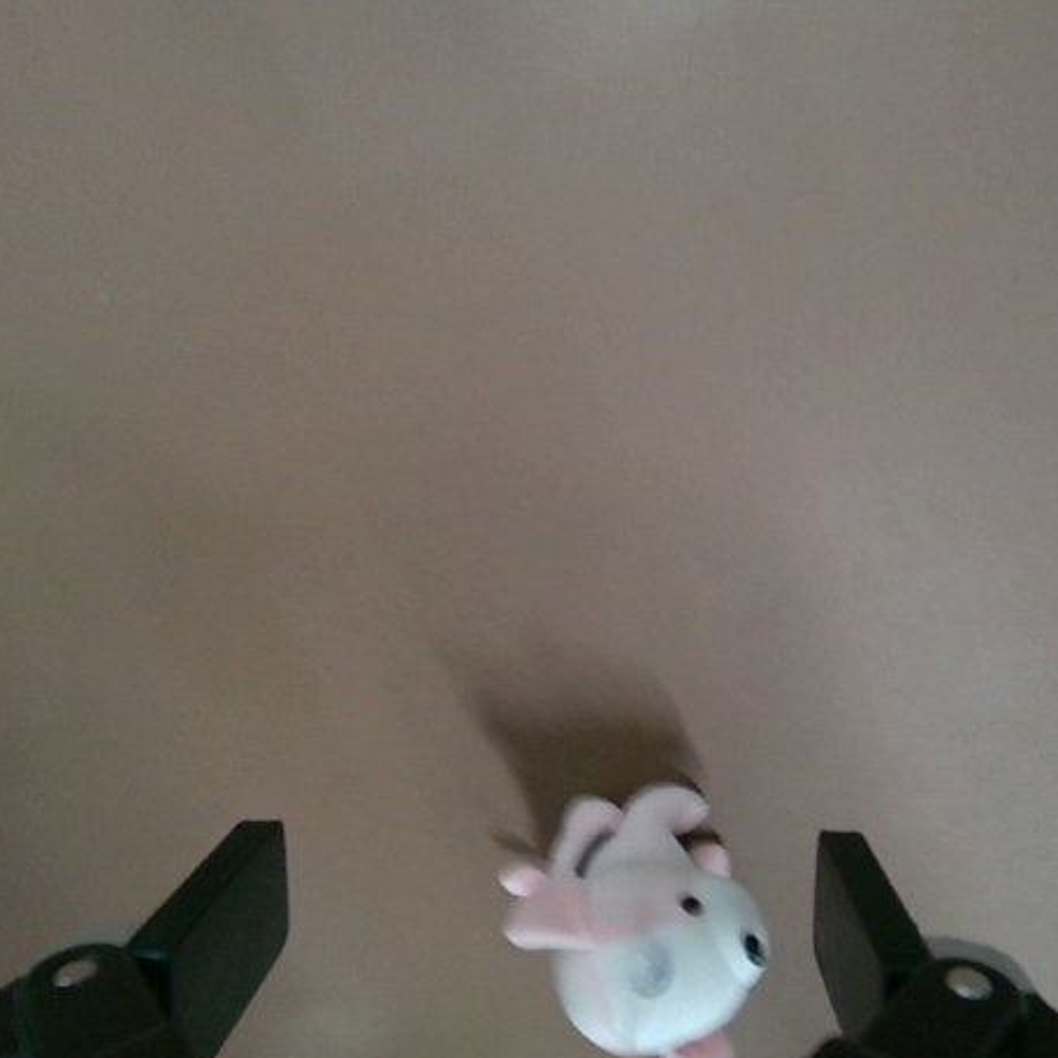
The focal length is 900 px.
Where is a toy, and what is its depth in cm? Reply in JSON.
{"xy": [650, 929], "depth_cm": 47.9}
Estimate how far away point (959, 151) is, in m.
0.428
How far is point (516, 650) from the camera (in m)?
0.548
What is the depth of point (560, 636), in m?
0.542
